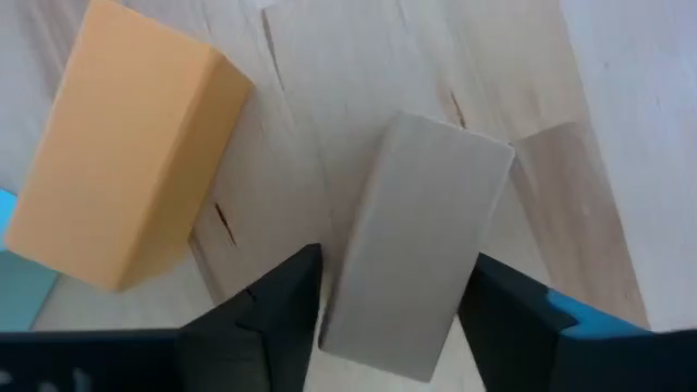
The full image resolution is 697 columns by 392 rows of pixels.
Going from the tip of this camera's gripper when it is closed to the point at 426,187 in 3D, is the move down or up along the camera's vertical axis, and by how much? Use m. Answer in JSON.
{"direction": "up", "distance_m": 0.022}

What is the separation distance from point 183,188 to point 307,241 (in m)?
0.038

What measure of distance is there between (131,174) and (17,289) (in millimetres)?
57

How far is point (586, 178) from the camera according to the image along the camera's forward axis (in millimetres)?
109

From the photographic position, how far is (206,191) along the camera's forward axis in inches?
4.14

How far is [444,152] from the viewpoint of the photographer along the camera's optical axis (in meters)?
0.077

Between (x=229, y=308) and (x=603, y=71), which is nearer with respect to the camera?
(x=229, y=308)

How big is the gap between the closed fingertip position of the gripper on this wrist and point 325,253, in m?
0.019

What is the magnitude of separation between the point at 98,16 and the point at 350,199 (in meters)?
0.074

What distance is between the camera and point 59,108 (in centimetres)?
7.5

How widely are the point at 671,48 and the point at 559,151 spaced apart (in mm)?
45

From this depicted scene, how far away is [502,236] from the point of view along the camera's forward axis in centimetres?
11.0

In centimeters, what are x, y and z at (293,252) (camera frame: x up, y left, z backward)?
(-1.6, 1.8, -11.0)

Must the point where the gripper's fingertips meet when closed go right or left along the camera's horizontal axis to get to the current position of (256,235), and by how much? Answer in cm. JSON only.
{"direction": "left", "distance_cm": 4.0}

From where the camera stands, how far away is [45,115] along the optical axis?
104 millimetres

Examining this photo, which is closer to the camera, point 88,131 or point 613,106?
point 88,131

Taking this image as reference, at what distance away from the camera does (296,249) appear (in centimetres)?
11.0

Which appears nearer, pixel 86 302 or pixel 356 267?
pixel 356 267

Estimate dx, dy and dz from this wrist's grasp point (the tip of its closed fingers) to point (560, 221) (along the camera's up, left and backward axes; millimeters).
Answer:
(12, -55, -1)

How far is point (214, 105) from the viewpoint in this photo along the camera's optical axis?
0.281ft

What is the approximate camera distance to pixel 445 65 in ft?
0.344

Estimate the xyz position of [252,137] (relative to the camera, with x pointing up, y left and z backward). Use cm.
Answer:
(1.9, 3.0, -10.6)

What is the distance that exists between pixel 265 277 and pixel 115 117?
48 millimetres

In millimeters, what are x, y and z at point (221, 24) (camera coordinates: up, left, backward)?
(51, 38, -102)

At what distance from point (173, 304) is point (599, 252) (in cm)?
13.6
